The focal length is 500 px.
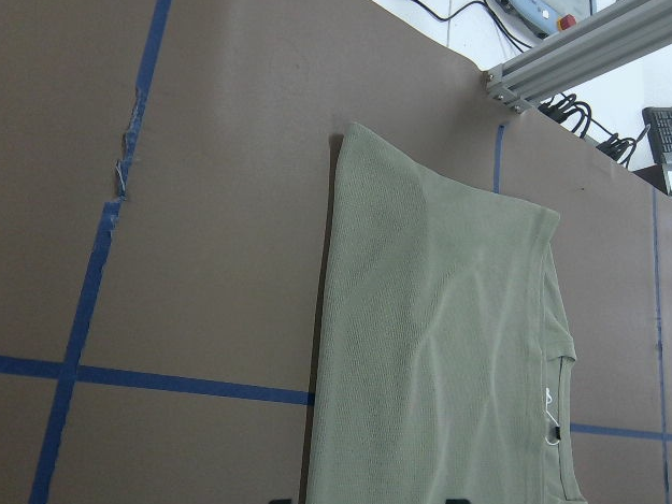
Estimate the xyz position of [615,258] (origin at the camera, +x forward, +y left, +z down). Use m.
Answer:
(0.727, -0.407, 0.009)

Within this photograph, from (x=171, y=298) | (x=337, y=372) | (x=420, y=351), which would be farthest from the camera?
(x=420, y=351)

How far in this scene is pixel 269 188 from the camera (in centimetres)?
41.4

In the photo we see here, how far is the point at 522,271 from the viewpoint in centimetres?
59.1

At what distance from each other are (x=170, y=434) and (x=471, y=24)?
744mm

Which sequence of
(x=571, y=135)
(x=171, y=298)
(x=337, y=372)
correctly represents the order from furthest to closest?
(x=571, y=135), (x=337, y=372), (x=171, y=298)

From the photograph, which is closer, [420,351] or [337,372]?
[337,372]

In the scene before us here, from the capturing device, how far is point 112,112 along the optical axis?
1.154 feet

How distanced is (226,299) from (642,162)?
1.030 metres

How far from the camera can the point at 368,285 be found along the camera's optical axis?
454 mm

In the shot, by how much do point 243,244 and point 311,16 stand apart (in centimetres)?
23.5

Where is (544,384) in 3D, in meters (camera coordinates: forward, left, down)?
(0.576, -0.241, 0.153)

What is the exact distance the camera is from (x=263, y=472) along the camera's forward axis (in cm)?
37.0

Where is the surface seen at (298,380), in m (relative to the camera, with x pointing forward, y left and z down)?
(0.399, 0.030, 0.103)

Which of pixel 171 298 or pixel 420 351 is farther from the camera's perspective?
pixel 420 351

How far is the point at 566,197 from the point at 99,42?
582mm

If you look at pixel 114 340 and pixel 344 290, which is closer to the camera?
pixel 114 340

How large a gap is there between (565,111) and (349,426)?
0.649 metres

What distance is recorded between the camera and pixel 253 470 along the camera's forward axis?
365 millimetres

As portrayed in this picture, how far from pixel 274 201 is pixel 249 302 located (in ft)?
0.287

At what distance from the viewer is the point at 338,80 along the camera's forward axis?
478 millimetres

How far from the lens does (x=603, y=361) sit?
2.175 feet

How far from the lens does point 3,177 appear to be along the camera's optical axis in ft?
1.007
